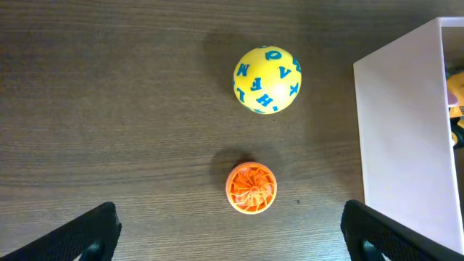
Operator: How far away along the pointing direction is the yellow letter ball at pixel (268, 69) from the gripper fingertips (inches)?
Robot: Around 5 inches to go.
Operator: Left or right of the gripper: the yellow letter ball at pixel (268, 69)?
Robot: The answer is right.
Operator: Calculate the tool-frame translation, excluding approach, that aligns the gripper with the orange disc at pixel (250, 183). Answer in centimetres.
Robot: In the tool frame, pointing the fingers straight at the orange disc at pixel (250, 183) calls for a shift of 2 centimetres to the right and 8 centimetres down.
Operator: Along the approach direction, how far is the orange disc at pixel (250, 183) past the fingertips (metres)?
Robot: Roughly 0.12 metres.
